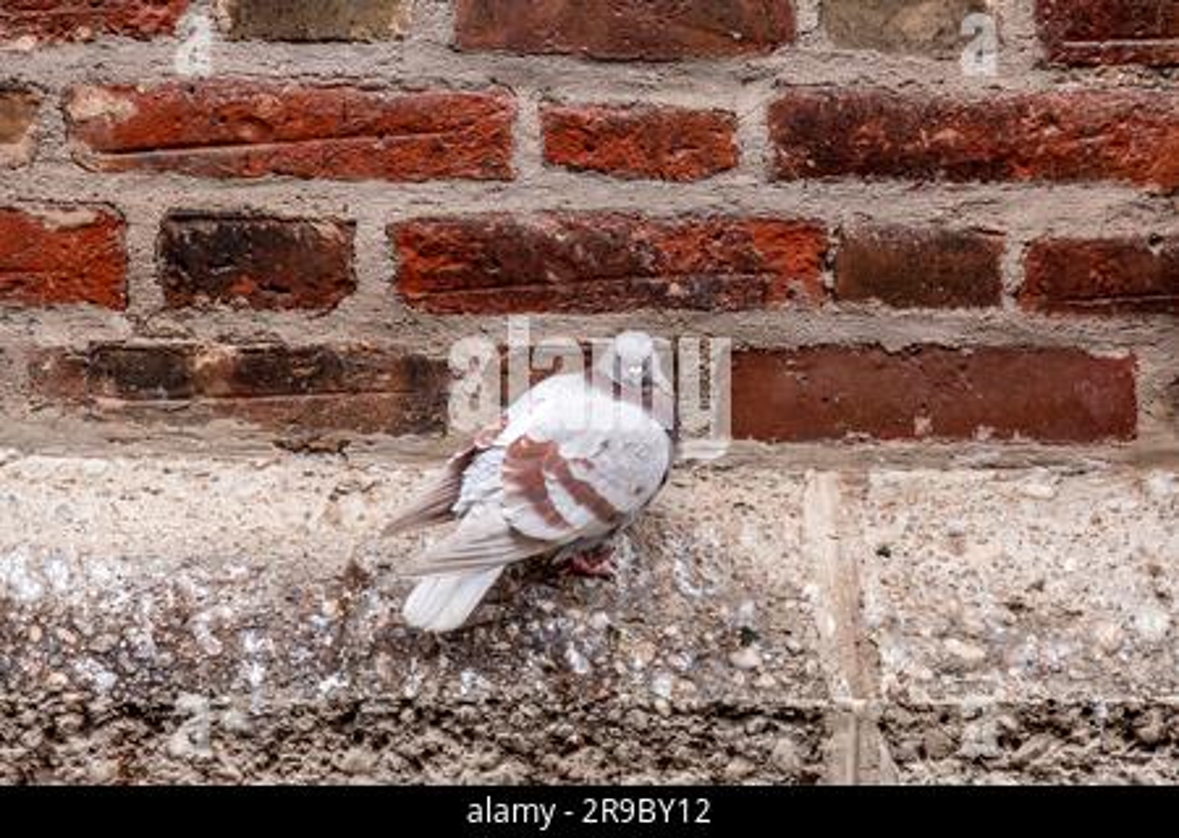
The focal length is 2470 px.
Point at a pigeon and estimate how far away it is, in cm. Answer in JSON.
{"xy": [543, 483], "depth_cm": 132.5}
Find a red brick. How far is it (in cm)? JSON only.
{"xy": [289, 129], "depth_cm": 139.4}
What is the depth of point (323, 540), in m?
1.387
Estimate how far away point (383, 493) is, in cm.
142.8
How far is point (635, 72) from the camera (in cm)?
139.2
